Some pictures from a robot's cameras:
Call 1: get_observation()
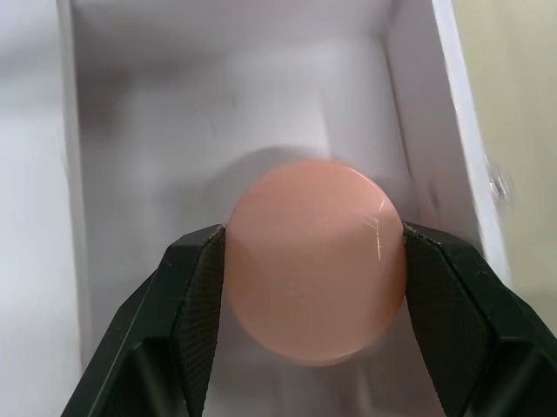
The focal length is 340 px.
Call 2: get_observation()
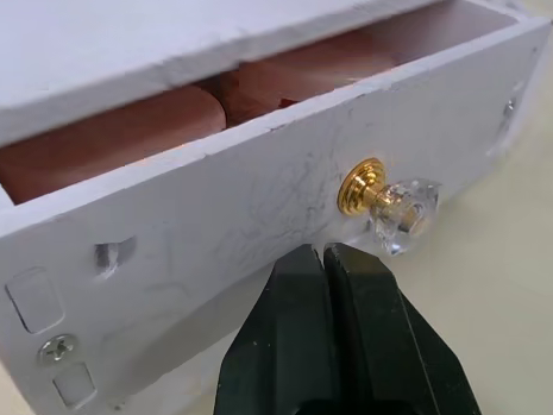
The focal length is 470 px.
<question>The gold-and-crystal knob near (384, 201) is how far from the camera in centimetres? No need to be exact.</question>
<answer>10</answer>
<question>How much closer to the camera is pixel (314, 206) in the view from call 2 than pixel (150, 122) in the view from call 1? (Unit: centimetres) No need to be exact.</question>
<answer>2</answer>
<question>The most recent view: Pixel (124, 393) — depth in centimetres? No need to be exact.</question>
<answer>9</answer>
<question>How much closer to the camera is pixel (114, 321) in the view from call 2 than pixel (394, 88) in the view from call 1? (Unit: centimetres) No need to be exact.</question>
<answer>4</answer>
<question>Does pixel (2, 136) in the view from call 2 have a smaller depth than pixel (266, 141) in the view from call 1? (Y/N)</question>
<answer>Y</answer>
